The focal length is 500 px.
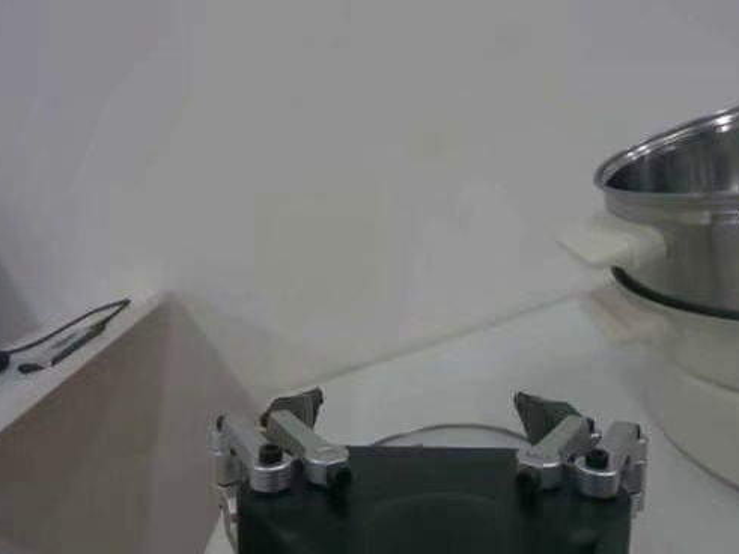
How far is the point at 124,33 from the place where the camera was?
0.609 meters

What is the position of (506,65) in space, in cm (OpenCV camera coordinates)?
(16.8, -25.9, 59.6)

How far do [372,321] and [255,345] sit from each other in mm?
174

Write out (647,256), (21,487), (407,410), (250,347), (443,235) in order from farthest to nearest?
1. (21,487)
2. (250,347)
3. (443,235)
4. (407,410)
5. (647,256)

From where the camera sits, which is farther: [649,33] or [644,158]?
[649,33]

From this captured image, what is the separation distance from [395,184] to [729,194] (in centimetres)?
44.2

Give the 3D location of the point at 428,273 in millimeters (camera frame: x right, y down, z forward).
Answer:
(82, -5, 680)

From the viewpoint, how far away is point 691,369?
31.7cm

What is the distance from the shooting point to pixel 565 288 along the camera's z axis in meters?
0.678

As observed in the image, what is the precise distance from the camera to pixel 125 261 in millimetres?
695

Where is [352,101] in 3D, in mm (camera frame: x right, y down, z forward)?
(-20, -218, 619)

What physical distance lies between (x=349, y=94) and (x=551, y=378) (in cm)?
41.3

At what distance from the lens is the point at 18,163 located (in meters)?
0.662

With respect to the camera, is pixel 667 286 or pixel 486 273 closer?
pixel 667 286

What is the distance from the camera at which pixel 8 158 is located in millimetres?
662

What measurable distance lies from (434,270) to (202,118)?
0.357 meters

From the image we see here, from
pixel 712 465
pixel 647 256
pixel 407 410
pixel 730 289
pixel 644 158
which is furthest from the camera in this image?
pixel 407 410

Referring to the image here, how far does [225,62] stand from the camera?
613mm

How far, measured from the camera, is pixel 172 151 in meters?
0.649

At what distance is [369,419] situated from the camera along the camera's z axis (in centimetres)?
58.7

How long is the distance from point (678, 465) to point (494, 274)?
0.353 metres

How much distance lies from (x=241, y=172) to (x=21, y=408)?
35.2 cm

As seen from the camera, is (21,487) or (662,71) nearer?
(662,71)
